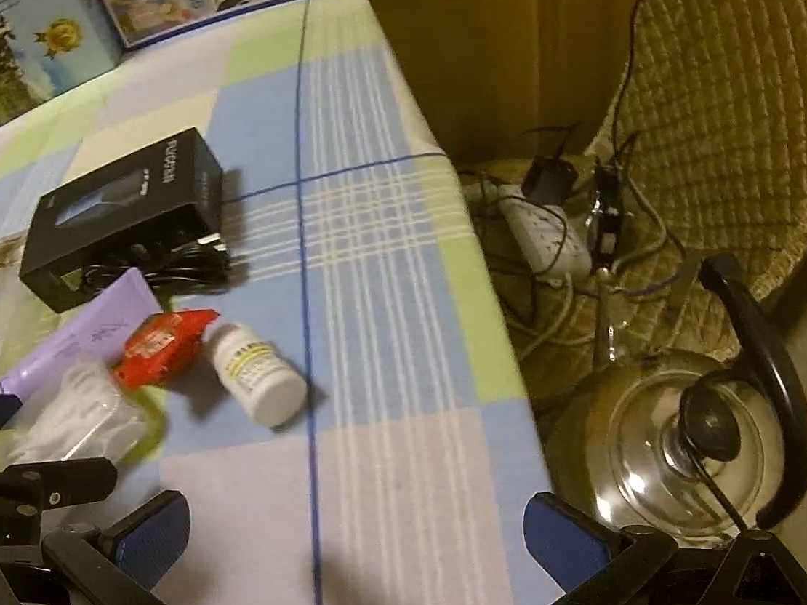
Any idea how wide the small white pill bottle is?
2.6 cm, roughly.
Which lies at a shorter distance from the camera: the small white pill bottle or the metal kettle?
The small white pill bottle, I think.
